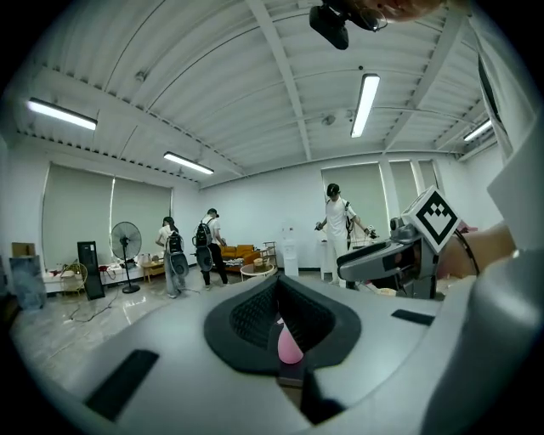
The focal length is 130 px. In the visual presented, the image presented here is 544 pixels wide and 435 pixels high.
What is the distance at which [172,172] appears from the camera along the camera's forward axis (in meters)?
3.050

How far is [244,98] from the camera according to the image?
1316mm

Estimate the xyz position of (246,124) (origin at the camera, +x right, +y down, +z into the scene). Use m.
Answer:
(-0.442, -1.503, 1.828)

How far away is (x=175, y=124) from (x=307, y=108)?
2.059 meters

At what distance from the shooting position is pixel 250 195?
3602 mm

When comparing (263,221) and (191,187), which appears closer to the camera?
(263,221)

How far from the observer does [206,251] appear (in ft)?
7.097

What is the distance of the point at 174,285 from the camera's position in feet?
5.940

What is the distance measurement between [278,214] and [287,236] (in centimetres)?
73.8

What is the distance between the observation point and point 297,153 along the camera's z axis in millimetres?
2902

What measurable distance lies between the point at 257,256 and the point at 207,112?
9.826 ft

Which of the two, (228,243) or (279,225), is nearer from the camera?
(279,225)

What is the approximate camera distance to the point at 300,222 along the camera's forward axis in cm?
314.8

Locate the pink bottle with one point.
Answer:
(288, 344)

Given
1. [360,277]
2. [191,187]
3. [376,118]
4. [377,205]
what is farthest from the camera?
[191,187]

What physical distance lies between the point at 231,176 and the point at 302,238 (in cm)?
268.1

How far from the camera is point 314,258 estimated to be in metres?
2.991

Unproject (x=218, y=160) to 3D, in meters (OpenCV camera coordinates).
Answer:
(-1.215, -1.248, 2.626)
